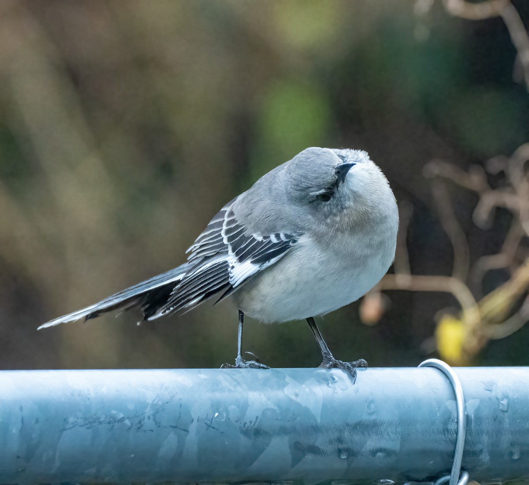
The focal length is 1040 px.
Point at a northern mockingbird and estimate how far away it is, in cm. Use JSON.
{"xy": [282, 248], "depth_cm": 52.7}
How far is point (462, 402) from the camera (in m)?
0.375
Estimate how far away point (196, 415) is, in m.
0.363
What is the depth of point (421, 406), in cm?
37.6
